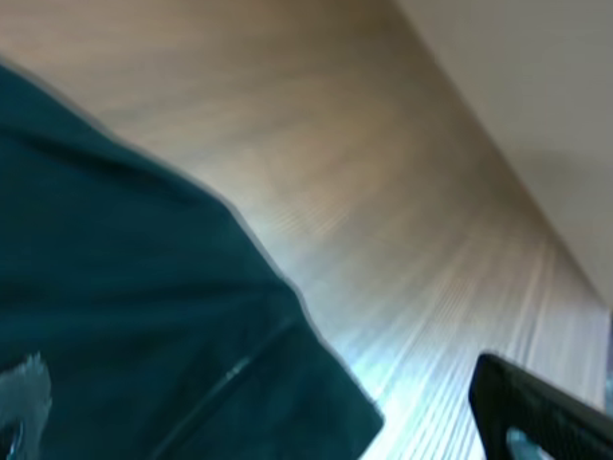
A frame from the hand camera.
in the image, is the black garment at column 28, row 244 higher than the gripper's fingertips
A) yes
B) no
A)
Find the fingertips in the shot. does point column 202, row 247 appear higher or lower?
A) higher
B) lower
A)
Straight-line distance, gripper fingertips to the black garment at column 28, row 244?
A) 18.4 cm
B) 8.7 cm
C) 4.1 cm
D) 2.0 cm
A)
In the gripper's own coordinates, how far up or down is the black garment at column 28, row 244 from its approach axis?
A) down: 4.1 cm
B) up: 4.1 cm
A)
